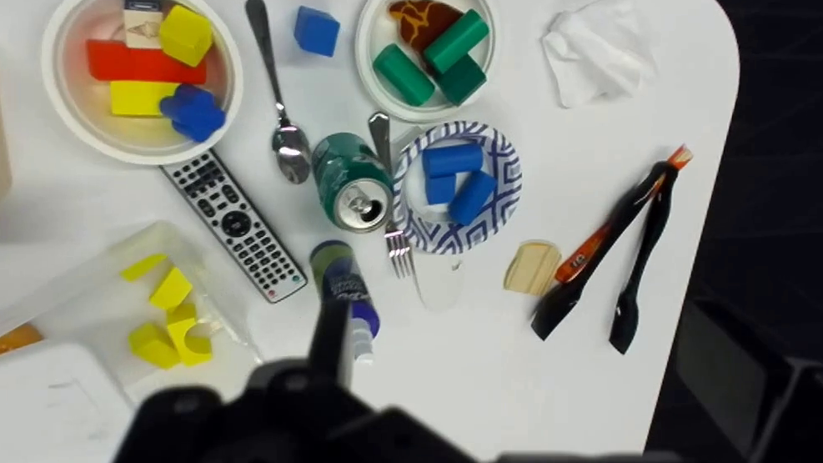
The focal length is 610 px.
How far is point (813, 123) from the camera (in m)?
1.641
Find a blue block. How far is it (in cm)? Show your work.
Pixel: (316, 32)
Edges: (294, 26), (337, 37)
Apparent size = √((337 − 294)² + (37 − 26)²) = 44 px
True size ≈ 3.9 cm
Distance = focal length × true size / apparent size = 610 × 3.9 / 44 = 54.1 cm
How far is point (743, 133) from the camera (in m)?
1.596
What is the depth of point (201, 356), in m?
0.667
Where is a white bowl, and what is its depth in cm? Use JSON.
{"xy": [52, 70], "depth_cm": 48.8}
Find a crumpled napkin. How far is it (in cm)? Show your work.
Pixel: (598, 47)
Edges: (548, 61), (641, 29)
Apparent size = √((641 − 548)² + (61 − 29)²) = 98 px
True size ≈ 10.7 cm
Distance = focal length × true size / apparent size = 610 × 10.7 / 98 = 66.6 cm
